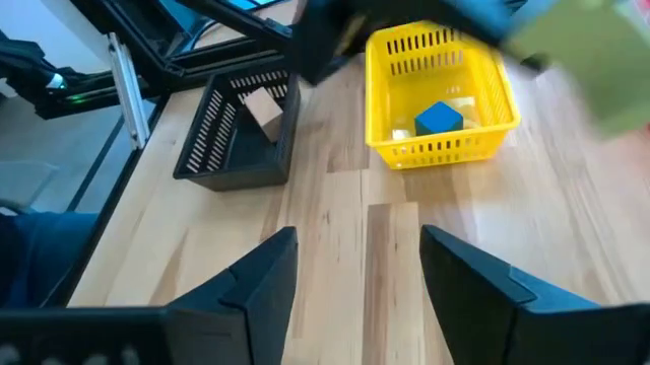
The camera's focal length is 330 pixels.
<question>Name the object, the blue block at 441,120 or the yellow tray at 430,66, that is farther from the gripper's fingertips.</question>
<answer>the yellow tray</answer>
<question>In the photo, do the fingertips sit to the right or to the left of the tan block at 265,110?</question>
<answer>right</answer>
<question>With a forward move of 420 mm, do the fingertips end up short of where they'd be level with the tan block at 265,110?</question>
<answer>no</answer>
